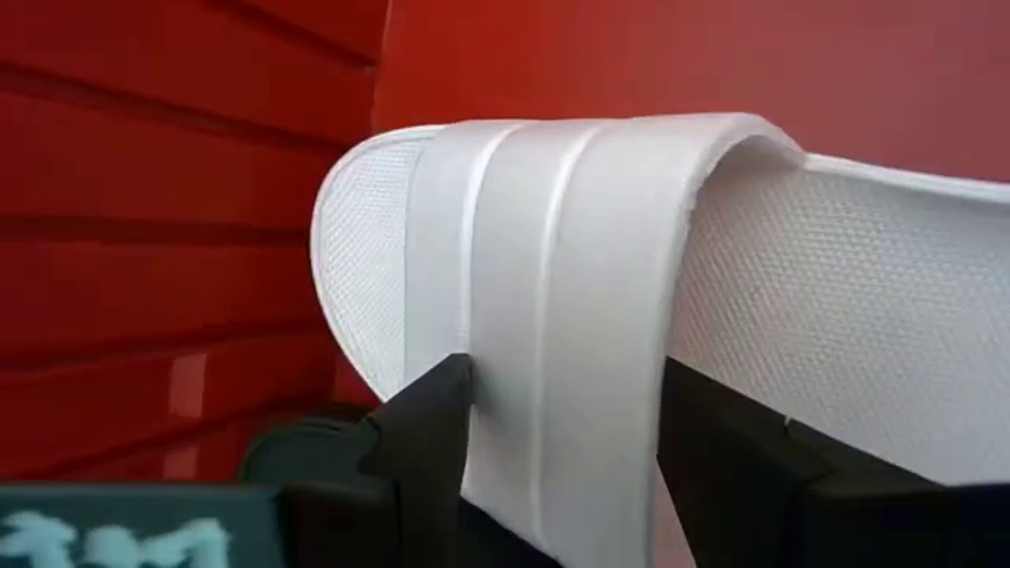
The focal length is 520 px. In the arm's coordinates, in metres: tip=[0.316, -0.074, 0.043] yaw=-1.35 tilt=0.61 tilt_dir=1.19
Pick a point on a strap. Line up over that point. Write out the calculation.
Strap: pixel (521, 393)
Spot straight below the gripper: (556, 377)
Gap right in the image: about -0.006 m
Gap up in the image: about -0.004 m
Image right, in the arm's axes = (cos(yaw), sin(yaw)) = (cos(-1.35), sin(-1.35)) = (0.219, -0.976)
Image up, in the arm's axes = (-sin(yaw), cos(yaw)) = (0.976, 0.219)
Move = gap right * image right + gap up * image up = -0.006 * (0.219, -0.976) + (-0.004) * (0.976, 0.219) = (-0.005, 0.005) m
New position = tip + move = (0.316, -0.074) + (-0.005, 0.005) = (0.311, -0.069) m
Distance to move = sqrt((-0.005)^2 + 0.005^2) = 0.007 m
Lined up before the move (within 0.02 m)? 0.007 < 0.02, so yes
